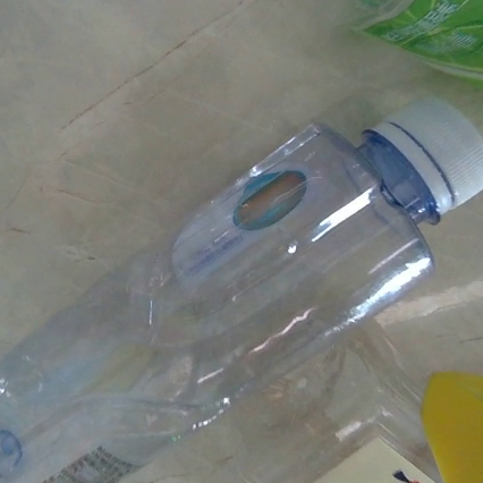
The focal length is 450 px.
How far ahead, along the approach direction, is the green-labelled bottle seen at column 474, row 6 from the gripper fingers? Reply in plain English.
Answer:
36 mm more.
In the gripper frame, how far must I translate up or down so I'm aligned with the green-labelled bottle seen at column 474, row 6? Reply in plain English.
Answer:
Move 74 mm up.
How far left/right must the TCP travel to sit in line with the green-labelled bottle seen at column 474, row 6? Reply in plain English.
Answer:
Probably 58 mm to the right.
